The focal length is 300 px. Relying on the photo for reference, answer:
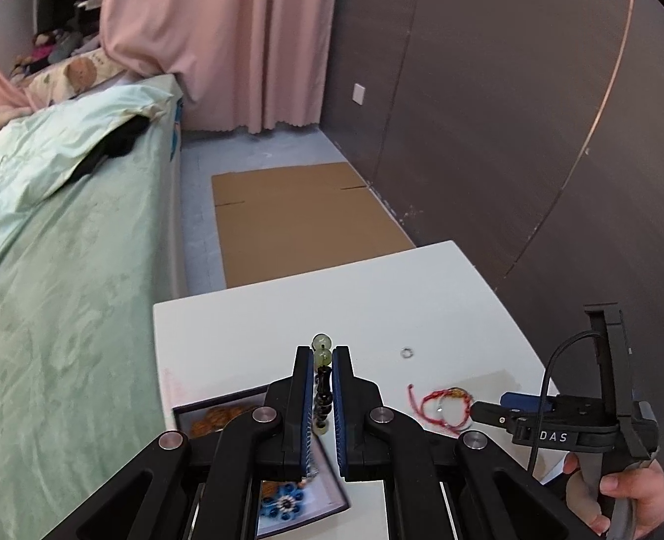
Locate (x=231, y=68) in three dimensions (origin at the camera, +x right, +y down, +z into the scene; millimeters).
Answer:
(-480, -988, 1187)

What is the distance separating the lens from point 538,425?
0.15 metres

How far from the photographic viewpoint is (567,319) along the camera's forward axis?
56.0 cm

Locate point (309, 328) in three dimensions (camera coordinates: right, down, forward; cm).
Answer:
(-2.5, 6.4, 32.6)

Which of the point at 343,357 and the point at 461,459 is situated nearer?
the point at 461,459

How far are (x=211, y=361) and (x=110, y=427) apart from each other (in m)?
0.13

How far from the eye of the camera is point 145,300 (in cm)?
32.4

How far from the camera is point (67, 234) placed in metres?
0.36

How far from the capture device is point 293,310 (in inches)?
13.37

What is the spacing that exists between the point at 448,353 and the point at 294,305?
0.19 m

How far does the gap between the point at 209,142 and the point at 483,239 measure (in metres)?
1.42

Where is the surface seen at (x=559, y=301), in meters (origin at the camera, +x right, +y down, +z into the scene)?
(0.550, 0.072, 0.580)

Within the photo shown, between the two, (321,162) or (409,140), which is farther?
(321,162)

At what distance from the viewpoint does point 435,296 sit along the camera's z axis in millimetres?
381

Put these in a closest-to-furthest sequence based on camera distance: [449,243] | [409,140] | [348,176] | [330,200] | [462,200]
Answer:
1. [449,243]
2. [462,200]
3. [409,140]
4. [330,200]
5. [348,176]

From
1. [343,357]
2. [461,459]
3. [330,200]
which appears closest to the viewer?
[461,459]

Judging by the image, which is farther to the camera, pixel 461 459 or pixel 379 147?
pixel 379 147

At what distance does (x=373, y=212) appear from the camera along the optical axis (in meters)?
1.22

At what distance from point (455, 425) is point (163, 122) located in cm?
95.2

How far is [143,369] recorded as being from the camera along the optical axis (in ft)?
0.86

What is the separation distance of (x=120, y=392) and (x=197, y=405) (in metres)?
0.12

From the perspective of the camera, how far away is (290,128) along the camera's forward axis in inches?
65.83

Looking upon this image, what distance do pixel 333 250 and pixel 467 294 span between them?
2.240ft
